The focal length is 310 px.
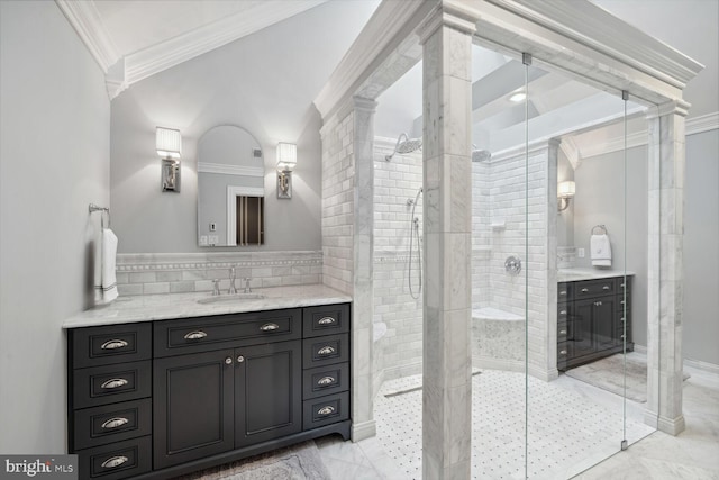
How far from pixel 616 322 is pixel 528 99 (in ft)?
6.03

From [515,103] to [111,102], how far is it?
276 cm

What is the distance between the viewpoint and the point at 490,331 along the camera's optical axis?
1.89 m

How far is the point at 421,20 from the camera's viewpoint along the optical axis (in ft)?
4.66

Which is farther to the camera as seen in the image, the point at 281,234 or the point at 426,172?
the point at 281,234

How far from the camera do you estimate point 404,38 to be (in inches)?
61.8

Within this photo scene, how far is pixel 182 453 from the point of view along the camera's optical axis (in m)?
1.80

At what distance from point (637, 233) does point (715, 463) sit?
1512mm

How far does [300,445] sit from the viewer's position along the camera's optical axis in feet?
7.11

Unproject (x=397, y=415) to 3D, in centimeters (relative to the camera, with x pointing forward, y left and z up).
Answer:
(253, -31, -142)

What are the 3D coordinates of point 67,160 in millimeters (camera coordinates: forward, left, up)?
(1649, 1543, 422)

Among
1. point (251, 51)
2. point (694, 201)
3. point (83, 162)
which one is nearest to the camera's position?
point (83, 162)

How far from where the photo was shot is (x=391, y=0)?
1544mm

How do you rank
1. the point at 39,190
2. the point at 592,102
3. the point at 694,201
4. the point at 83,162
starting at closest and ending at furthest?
the point at 39,190 < the point at 83,162 < the point at 592,102 < the point at 694,201

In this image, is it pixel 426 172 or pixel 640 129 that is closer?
pixel 426 172

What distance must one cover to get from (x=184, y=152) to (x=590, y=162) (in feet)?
10.2

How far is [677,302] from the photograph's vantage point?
7.57 ft

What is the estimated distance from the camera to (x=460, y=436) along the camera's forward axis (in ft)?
4.47

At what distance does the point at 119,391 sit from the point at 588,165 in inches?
131

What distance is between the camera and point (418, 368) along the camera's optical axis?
10.9 ft

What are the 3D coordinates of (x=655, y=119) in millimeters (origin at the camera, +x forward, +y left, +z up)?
(2361, -2243, 911)

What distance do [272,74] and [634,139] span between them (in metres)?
2.98

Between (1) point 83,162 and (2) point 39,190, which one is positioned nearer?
(2) point 39,190
